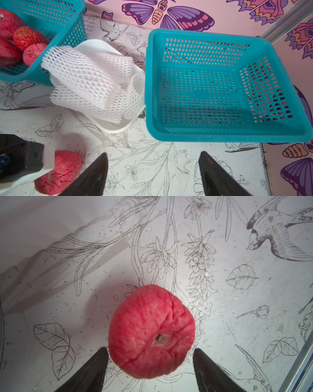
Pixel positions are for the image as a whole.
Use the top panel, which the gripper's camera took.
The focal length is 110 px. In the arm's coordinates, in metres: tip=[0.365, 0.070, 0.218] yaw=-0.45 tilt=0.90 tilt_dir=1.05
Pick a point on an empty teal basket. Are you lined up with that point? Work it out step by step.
Empty teal basket: at (220, 136)
Where the gripper would land if it went straight down: (147, 153)
Error right in the image ~ 0.132 m
Error up in the image ~ 0.030 m
Image right, in the arm's axes = (cos(yaw), sin(yaw)) = (cos(-0.45), sin(-0.45)) = (0.900, -0.435)
Image up, in the arm's axes = (-sin(yaw), cos(yaw)) = (0.435, 0.900)
Move = error right * image right + error up * image up = 0.132 * (0.900, -0.435) + 0.030 * (0.435, 0.900) = (0.132, -0.030) m
Goal = tip + move = (0.365, 0.070) + (0.132, -0.030) = (0.497, 0.040) m
Length of the move = sqrt(0.132**2 + (-0.030)**2) = 0.135 m
Lined up (within 0.02 m)? 0.135 >= 0.02, so no
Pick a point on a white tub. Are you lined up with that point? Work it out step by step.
White tub: at (101, 43)
Where the gripper would land if it went straight down: (147, 153)
Error right in the image ~ -0.142 m
Error up in the image ~ 0.261 m
Image right, in the arm's axes = (cos(yaw), sin(yaw)) = (cos(-0.45), sin(-0.45)) = (0.900, -0.435)
Image up, in the arm's axes = (-sin(yaw), cos(yaw)) = (0.435, 0.900)
Move = error right * image right + error up * image up = -0.142 * (0.900, -0.435) + 0.261 * (0.435, 0.900) = (-0.014, 0.297) m
Goal = tip + move = (0.365, 0.070) + (-0.014, 0.297) = (0.351, 0.367) m
Length of the move = sqrt((-0.014)**2 + 0.297**2) = 0.297 m
Lined up (within 0.02 m)? 0.297 >= 0.02, so no
